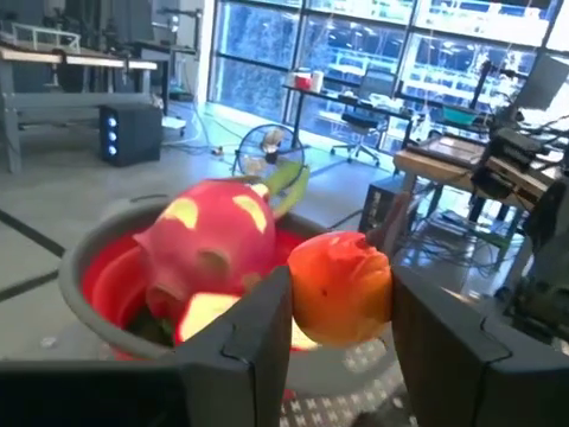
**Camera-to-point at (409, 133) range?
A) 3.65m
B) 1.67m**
A

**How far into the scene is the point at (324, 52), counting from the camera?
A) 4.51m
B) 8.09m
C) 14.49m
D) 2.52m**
A

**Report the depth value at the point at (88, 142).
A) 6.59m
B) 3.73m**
B

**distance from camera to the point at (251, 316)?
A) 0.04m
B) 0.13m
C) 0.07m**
C

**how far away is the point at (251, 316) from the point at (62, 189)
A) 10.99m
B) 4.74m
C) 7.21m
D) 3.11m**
D

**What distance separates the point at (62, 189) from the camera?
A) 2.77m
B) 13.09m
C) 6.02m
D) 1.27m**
A

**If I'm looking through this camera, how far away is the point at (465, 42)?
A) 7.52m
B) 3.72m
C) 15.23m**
B

